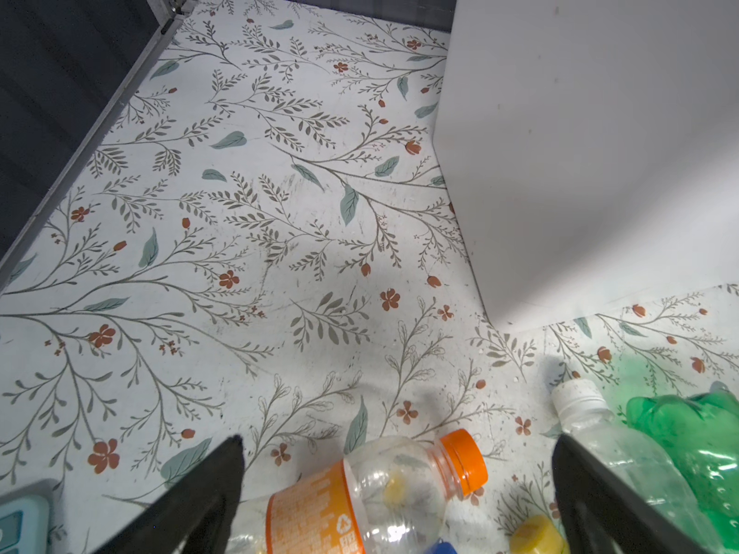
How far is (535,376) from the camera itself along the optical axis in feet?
0.742

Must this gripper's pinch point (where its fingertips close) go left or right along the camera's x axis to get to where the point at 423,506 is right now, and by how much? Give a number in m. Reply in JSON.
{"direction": "right", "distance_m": 0.021}

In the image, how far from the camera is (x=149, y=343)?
9.43 inches

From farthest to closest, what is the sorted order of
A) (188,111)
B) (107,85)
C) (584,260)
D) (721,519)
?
(107,85)
(188,111)
(721,519)
(584,260)

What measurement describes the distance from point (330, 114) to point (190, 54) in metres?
0.169

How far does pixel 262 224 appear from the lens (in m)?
0.275

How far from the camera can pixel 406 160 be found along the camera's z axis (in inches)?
11.82

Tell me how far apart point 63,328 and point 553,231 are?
327 mm

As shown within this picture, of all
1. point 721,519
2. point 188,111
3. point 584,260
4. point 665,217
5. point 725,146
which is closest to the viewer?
point 725,146

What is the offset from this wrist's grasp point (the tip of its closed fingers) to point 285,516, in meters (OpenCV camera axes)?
(-0.048, 0.057, 0.061)

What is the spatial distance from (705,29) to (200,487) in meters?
0.162

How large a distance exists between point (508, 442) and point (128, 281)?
0.304 m

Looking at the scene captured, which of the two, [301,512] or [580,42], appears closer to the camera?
[580,42]

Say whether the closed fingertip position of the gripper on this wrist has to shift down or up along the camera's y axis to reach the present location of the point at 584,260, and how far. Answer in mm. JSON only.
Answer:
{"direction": "up", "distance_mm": 57}

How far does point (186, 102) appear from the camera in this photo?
0.326m

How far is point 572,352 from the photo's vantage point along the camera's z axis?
232mm

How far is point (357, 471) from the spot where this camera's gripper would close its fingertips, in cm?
8.3

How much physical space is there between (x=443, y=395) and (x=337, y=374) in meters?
0.078

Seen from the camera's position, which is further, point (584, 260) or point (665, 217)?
point (584, 260)

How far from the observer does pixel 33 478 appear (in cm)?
21.0

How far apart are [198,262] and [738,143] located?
0.298 m

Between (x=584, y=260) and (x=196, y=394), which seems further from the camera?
(x=196, y=394)

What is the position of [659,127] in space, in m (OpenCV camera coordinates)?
(0.085, -0.041, 0.084)

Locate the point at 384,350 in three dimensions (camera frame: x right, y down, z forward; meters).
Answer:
(0.013, 0.052, 0.235)

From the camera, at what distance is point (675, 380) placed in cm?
22.3

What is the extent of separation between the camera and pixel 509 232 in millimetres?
182

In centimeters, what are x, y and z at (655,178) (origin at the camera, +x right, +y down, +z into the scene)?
(8.7, -2.8, 8.8)
